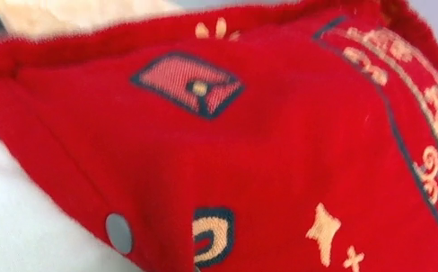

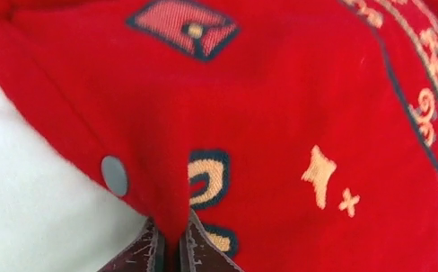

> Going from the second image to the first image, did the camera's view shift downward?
no
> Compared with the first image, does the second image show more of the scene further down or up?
down
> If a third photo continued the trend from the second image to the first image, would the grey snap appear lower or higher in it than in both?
lower
